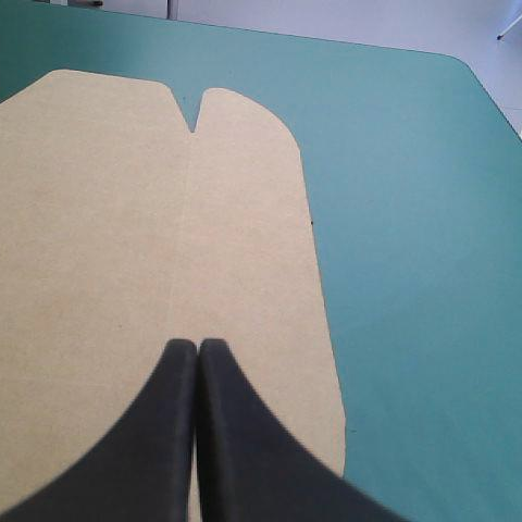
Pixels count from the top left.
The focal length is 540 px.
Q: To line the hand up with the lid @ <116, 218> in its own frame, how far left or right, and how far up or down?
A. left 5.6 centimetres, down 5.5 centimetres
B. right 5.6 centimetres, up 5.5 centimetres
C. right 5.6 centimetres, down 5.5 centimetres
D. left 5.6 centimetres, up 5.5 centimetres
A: A
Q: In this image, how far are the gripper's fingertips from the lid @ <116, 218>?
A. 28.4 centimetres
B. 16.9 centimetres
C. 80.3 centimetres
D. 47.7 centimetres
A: A
